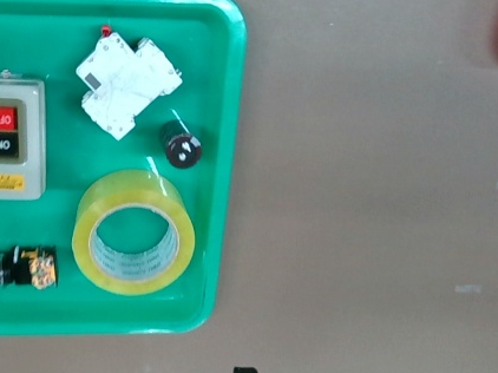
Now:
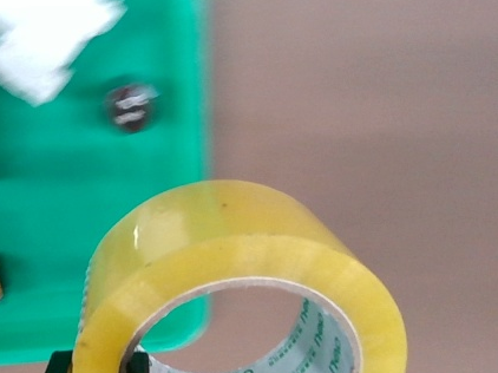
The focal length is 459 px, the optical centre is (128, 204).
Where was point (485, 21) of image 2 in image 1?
[436, 108]
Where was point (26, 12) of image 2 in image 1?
[115, 74]
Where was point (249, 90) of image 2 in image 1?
[264, 140]
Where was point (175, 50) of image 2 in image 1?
[216, 108]
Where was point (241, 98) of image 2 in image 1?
[257, 145]
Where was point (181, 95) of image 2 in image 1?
[216, 141]
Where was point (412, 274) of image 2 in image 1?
[369, 287]
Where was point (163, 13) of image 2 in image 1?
[209, 80]
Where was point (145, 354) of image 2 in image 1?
on the gripper
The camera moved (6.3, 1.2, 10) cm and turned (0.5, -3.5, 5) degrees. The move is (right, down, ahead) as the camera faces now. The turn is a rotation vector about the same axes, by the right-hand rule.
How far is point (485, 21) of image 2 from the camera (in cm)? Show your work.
Same point in image 1: (436, 108)
Lens distortion: small
With the camera's turn undone = (436, 108) rotated by (-0.5, 3.5, -5) degrees = (468, 79)
Disparity in y = 79 − 21 = 58 px
Pixels from centre = 79 − 204 = -125 px
Depth = (focal length × move down − pixels from centre × move ahead) ÷ disparity = (459 × 1.2 − (-125) × 10) ÷ 58 = (550.8 − (-1250)) ÷ 58 = 1800.8 ÷ 58 = 31.0 cm
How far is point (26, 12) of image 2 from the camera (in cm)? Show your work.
Same point in image 1: (115, 74)
Lens distortion: small
With the camera's turn undone = (115, 74) rotated by (-0.5, 3.5, -5) degrees = (132, 79)
Disparity in x = 132 − 26 = 106 px
Pixels from centre = 132 − 128 = 4 px
Depth = (focal length × move right − pixels from centre × move ahead) ÷ disparity = (459 × 6.3 − 4 × 10) ÷ 106 = (2891.7 − 40) ÷ 106 = 2851.7 ÷ 106 = 26.9 cm
